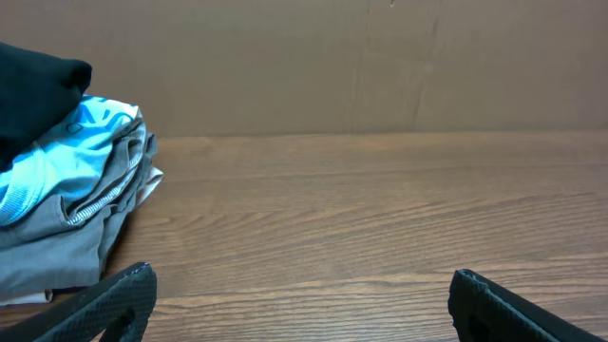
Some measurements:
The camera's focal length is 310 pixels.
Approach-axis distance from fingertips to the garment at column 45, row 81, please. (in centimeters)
23.1 cm
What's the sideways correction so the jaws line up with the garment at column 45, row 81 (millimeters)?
Left by 250 mm
